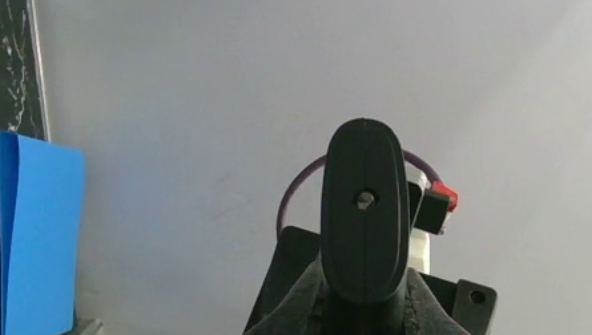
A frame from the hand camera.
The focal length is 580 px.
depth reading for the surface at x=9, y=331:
61.4 centimetres
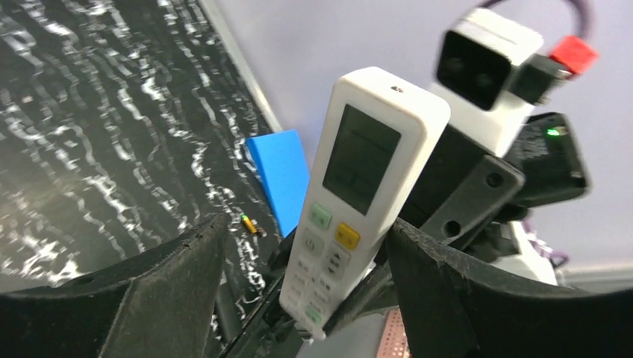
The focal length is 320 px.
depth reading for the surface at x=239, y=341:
53.5 centimetres
